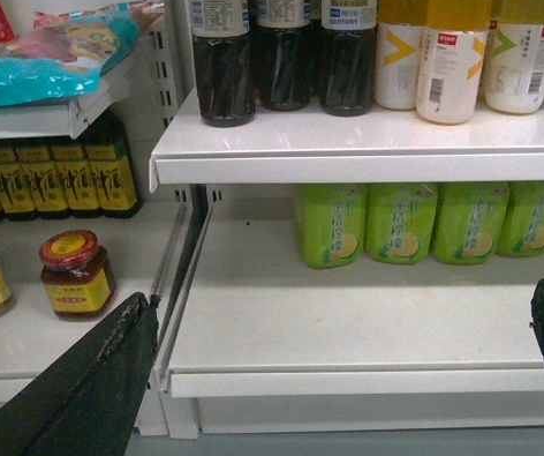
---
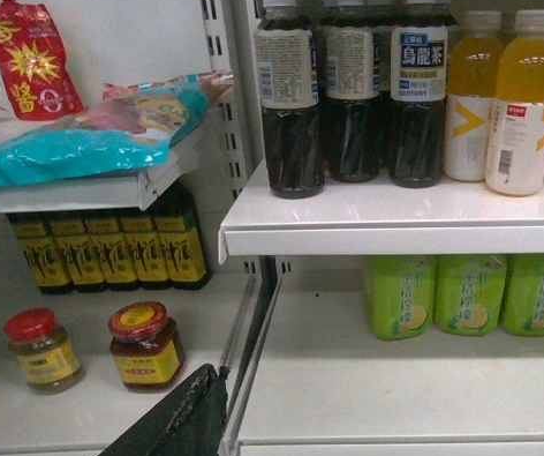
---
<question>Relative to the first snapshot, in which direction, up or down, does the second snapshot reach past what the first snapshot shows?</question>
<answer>up</answer>
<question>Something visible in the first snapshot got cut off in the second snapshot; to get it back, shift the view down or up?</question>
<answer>down</answer>
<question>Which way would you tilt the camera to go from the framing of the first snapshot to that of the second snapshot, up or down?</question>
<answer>up</answer>
